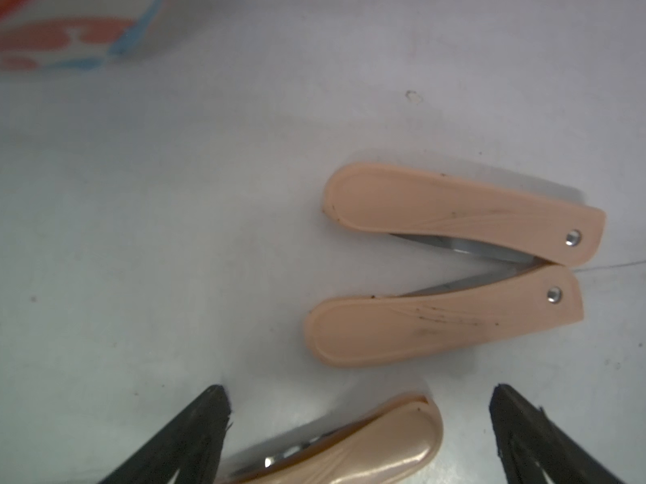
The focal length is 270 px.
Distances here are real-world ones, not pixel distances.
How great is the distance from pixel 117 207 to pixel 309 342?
75 mm

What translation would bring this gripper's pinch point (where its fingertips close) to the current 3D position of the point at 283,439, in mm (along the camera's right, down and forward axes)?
(-25, 16, 5)

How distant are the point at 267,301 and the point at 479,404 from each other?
0.09m

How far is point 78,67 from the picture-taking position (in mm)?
95

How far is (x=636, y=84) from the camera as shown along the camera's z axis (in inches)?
3.43

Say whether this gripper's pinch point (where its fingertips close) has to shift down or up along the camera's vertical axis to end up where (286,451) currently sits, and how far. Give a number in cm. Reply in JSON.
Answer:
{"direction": "down", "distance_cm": 2.0}

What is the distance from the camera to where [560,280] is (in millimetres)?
85

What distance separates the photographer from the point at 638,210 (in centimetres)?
8.9

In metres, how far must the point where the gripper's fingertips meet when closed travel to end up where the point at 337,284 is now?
0.04

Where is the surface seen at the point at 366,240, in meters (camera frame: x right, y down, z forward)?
(0.016, -0.001, 0.094)

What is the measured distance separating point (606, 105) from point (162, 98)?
0.15m

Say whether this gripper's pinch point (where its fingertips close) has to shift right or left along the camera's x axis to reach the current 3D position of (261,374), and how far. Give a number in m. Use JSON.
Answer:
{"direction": "left", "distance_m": 0.032}

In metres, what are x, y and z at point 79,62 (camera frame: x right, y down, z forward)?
(-0.074, -0.052, 0.093)

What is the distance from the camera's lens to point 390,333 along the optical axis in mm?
87

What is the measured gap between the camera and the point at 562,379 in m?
0.09

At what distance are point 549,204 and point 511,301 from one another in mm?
33

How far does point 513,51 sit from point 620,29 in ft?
0.14

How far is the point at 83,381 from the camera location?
0.10 metres

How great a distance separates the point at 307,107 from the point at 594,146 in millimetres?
105

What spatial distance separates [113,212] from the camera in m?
0.10

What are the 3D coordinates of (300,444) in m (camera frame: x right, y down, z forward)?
(-0.007, 0.069, 0.099)

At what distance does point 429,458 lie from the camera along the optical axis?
90mm
